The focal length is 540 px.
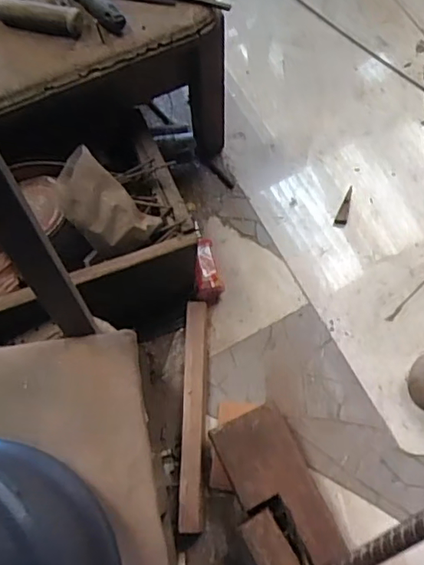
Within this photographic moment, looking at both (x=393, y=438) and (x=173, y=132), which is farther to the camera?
(x=173, y=132)

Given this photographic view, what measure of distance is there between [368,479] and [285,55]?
94.8 cm

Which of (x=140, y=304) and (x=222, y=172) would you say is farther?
(x=222, y=172)

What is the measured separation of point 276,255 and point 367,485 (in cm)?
45.5

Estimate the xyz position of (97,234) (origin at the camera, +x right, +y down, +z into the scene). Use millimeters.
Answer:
(-164, -69, 793)

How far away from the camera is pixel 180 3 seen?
774 millimetres

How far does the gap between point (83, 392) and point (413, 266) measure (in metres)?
0.777

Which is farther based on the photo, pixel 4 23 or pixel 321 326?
pixel 321 326

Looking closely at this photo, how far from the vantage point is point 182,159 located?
1129mm

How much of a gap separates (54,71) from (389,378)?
769 millimetres

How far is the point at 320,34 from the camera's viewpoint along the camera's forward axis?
1.287m

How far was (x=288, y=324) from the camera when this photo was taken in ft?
3.423

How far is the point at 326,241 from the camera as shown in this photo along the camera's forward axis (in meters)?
1.108

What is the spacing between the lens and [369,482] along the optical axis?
0.953 metres

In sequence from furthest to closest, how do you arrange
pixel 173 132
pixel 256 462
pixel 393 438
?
1. pixel 173 132
2. pixel 393 438
3. pixel 256 462

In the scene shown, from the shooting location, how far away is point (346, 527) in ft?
3.081

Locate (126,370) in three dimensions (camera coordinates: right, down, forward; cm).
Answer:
(-8.2, 8.5, 53.7)

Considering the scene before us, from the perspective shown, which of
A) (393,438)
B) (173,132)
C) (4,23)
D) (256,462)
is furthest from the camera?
(173,132)

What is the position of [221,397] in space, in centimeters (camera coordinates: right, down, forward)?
(1.8, 20.9, 100.3)

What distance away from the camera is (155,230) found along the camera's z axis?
0.850m

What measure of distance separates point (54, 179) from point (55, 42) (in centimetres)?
18.9

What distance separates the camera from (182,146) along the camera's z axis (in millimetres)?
1111

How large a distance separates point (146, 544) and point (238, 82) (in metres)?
1.001
